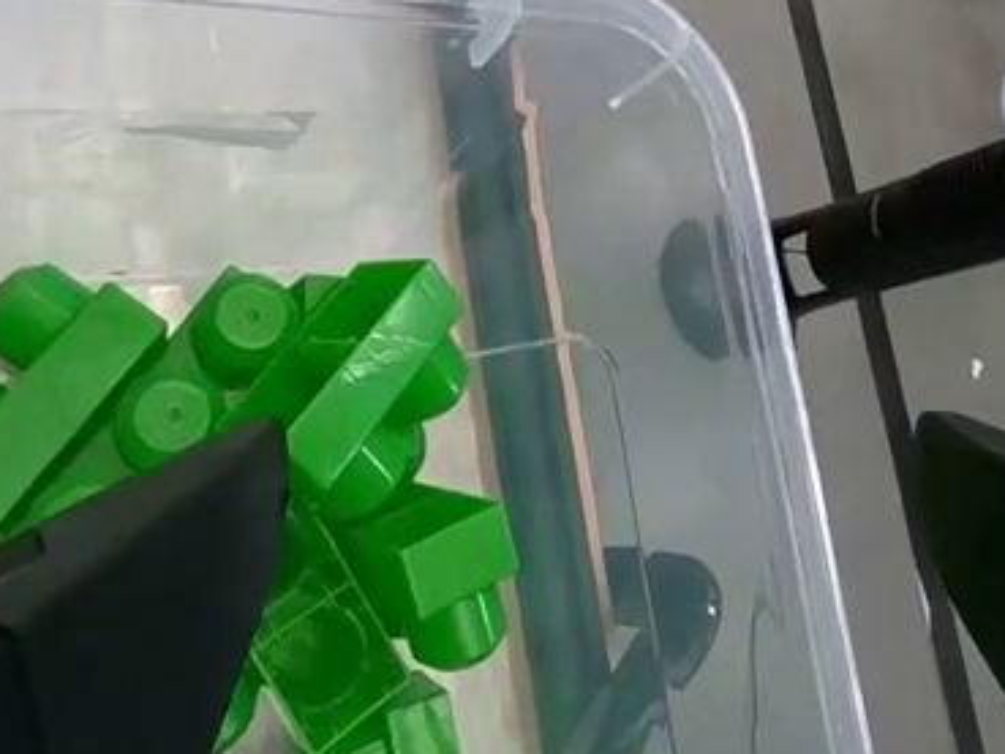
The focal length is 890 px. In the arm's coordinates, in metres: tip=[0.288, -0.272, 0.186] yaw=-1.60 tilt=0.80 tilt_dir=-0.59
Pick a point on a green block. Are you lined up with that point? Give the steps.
Green block: at (328, 662)
Spot straight below the gripper: (236, 535)
Offset right in the image ≈ 0.017 m
Offset up in the image ≈ -0.033 m
Image right, in the arm's axes = (cos(yaw), sin(yaw)) = (cos(-1.60), sin(-1.60)) = (-0.029, -1.000)
Image up, in the arm's axes = (-sin(yaw), cos(yaw)) = (1.000, -0.029)
Move = offset right × image right + offset up × image up = 0.017 × (-0.029, -1.000) + (-0.033) × (1.000, -0.029) = (-0.033, -0.016) m
Target = tip + move = (0.288, -0.272) + (-0.033, -0.016) = (0.255, -0.288) m
Distance to move = √((-0.033)² + (-0.016)²) = 0.037 m
Lined up (within 0.02 m)? 0.037 ≥ 0.02, so no
